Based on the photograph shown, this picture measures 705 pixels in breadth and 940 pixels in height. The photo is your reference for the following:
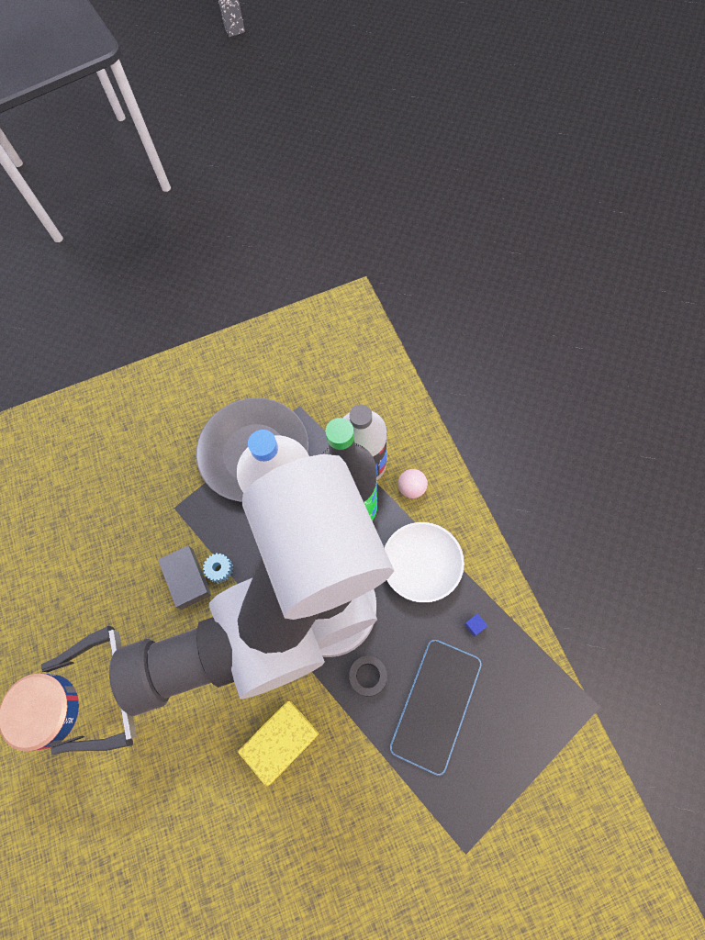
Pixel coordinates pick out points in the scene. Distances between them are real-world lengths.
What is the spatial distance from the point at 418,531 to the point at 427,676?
0.201 metres

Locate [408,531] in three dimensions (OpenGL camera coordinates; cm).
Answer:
(8.1, -9.1, -91.7)

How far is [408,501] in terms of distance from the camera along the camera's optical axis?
0.956m

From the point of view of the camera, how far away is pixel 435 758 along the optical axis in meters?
0.817

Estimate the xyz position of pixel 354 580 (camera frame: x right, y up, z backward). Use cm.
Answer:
(0.2, -9.2, -52.4)

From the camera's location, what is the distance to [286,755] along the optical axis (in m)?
0.803

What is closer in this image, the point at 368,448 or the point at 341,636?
the point at 341,636

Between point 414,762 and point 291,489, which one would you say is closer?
point 291,489

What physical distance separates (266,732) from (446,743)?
0.774ft

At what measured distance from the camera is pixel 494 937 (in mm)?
752

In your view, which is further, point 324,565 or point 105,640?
point 105,640

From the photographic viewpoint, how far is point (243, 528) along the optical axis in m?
0.952

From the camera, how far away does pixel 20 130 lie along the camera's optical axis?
7.141 ft

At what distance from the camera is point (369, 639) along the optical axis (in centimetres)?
88.4

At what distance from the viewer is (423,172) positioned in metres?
2.024

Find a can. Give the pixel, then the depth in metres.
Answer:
(39, 711), 0.728 metres

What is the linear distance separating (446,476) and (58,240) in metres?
1.649

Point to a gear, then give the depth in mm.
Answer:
[212,566], 915 mm

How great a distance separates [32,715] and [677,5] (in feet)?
9.569
